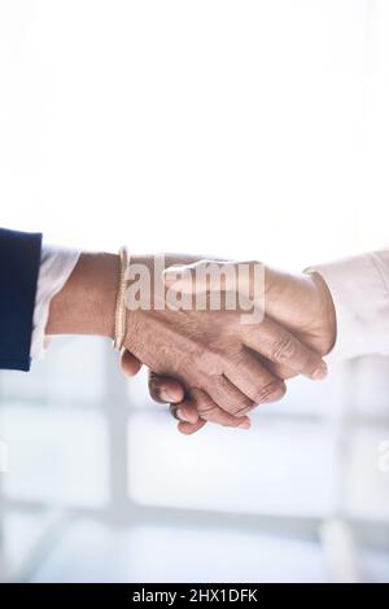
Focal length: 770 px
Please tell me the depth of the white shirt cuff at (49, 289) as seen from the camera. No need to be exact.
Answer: around 19 inches
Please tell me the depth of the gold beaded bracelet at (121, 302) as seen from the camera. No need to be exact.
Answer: around 20 inches
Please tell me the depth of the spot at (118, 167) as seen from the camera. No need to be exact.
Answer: around 30 inches
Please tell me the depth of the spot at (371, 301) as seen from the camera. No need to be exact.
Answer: around 21 inches
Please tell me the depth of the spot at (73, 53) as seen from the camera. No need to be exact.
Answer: around 30 inches
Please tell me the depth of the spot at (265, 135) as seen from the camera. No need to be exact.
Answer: around 30 inches
